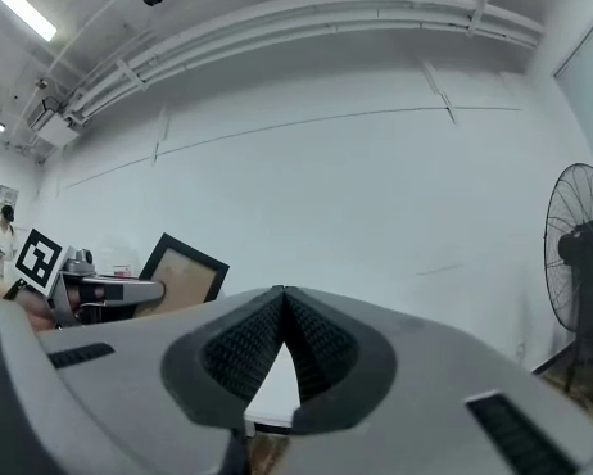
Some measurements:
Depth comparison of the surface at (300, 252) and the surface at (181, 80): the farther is the surface at (181, 80).
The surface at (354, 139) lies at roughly 1.08 m from the camera.
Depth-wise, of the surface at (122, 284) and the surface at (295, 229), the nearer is the surface at (122, 284).
